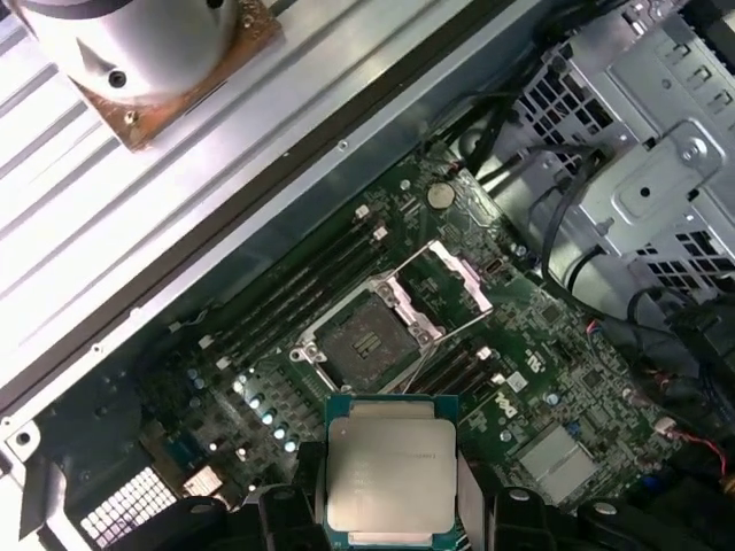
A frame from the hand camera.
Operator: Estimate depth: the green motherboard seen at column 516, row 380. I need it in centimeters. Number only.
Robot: 34.6
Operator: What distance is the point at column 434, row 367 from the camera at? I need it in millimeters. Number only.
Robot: 341
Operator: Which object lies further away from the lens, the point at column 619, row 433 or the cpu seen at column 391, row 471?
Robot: point at column 619, row 433
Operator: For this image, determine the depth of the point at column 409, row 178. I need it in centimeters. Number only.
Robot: 34.8
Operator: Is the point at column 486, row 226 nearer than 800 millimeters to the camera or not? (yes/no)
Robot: Yes
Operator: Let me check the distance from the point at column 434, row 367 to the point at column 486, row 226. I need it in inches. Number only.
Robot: 4.5
